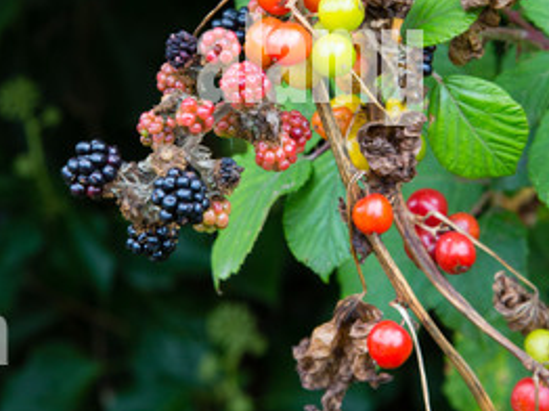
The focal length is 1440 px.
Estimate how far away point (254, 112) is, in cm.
33.6
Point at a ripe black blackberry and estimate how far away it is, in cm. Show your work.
Pixel: (91, 168)
Edge pixels: (72, 193), (110, 147)
Size in pixels = √((110 - 72)² + (193 - 147)²) = 60 px
Physical size ≈ 1.4 cm
Distance from the camera = focal length × physical size / size in pixels = 1440 × 1.4 / 60 = 33.6 cm
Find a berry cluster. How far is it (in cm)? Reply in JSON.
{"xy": [545, 403], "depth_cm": 35.5}
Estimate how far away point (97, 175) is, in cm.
34.1
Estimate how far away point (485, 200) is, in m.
0.470
